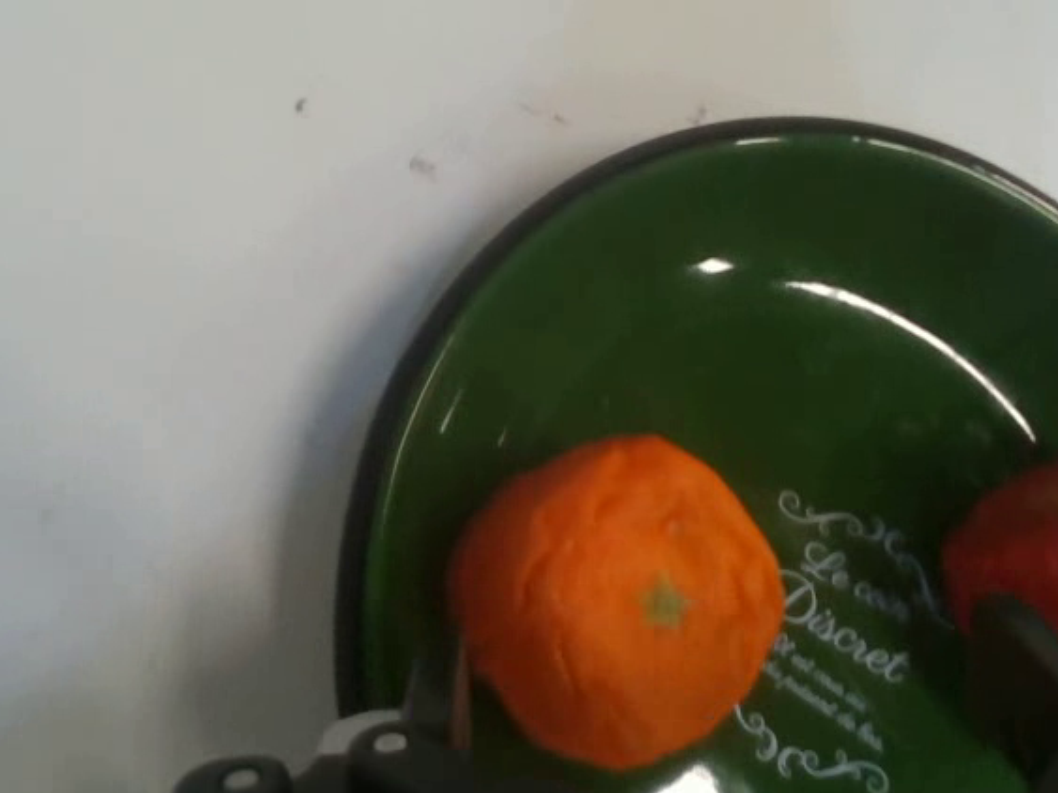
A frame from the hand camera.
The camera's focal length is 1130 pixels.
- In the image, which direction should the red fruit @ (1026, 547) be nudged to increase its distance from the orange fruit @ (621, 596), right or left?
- right
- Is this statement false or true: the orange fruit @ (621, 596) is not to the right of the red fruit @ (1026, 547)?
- true
